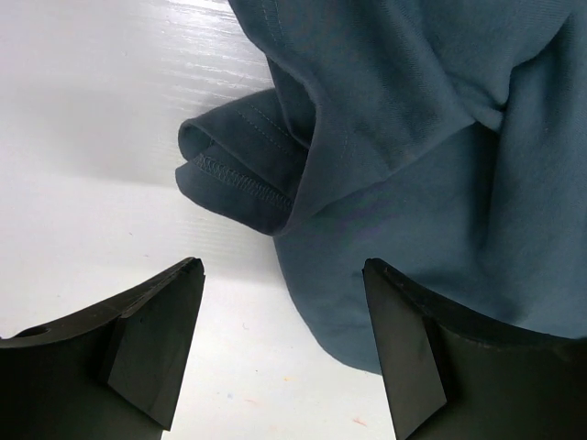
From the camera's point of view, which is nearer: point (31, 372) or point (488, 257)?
Point (31, 372)

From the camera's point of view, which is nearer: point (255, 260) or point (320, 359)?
Point (255, 260)

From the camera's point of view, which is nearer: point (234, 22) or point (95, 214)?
Point (234, 22)

